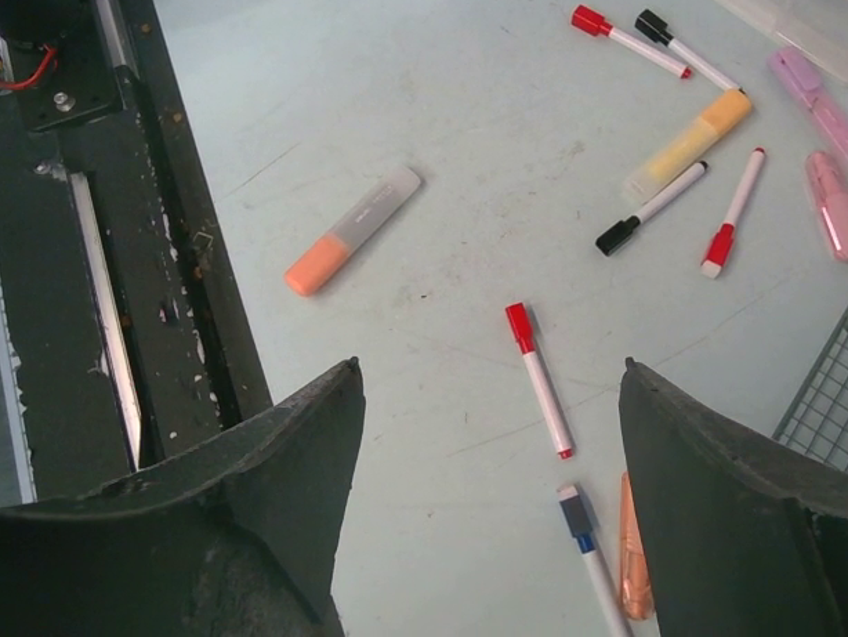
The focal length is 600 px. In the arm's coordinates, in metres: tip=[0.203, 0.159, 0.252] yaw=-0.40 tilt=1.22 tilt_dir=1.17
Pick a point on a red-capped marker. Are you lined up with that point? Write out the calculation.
Red-capped marker: pixel (518, 312)
Where the gripper would land if lowered vertically: (491, 456)
Error right in the image ≈ 0.018 m
Error up in the image ≈ 0.092 m
Image right, in the arm's axes = (cos(yaw), sin(yaw)) = (cos(-0.40), sin(-0.40)) = (0.921, -0.389)
Image up, in the arm's axes = (-sin(yaw), cos(yaw)) = (0.389, 0.921)
Move = error right · image right + error up · image up = 0.018 · (0.921, -0.389) + 0.092 · (0.389, 0.921) = (0.052, 0.078) m
Goal = tip + move = (0.203, 0.159) + (0.052, 0.078) = (0.255, 0.237) m
Length of the move = √(0.052² + 0.078²) = 0.094 m
Lined up (within 0.02 m)? 0.094 ≥ 0.02, so no
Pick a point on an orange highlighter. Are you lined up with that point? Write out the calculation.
Orange highlighter: pixel (383, 201)
Where the gripper would land if lowered vertically: (491, 456)
Error right in the image ≈ -0.078 m
Error up in the image ≈ 0.176 m
Image right, in the arm's axes = (cos(yaw), sin(yaw)) = (cos(-0.40), sin(-0.40)) = (0.921, -0.389)
Image up, in the arm's axes = (-sin(yaw), cos(yaw)) = (0.389, 0.921)
Move = error right · image right + error up · image up = -0.078 · (0.921, -0.389) + 0.176 · (0.389, 0.921) = (-0.003, 0.192) m
Goal = tip + move = (0.203, 0.159) + (-0.003, 0.192) = (0.200, 0.351) m
Length of the move = √((-0.003)² + 0.192²) = 0.192 m
Lined up (within 0.02 m)? 0.192 ≥ 0.02, so no
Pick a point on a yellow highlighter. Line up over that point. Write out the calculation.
Yellow highlighter: pixel (729, 111)
Where the gripper would land if lowered vertically: (491, 456)
Error right in the image ≈ 0.176 m
Error up in the image ≈ 0.247 m
Image right, in the arm's axes = (cos(yaw), sin(yaw)) = (cos(-0.40), sin(-0.40)) = (0.921, -0.389)
Image up, in the arm's axes = (-sin(yaw), cos(yaw)) = (0.389, 0.921)
Move = error right · image right + error up · image up = 0.176 · (0.921, -0.389) + 0.247 · (0.389, 0.921) = (0.258, 0.159) m
Goal = tip + move = (0.203, 0.159) + (0.258, 0.159) = (0.461, 0.318) m
Length of the move = √(0.258² + 0.159²) = 0.303 m
Already lined up (within 0.02 m)? 0.303 ≥ 0.02, so no
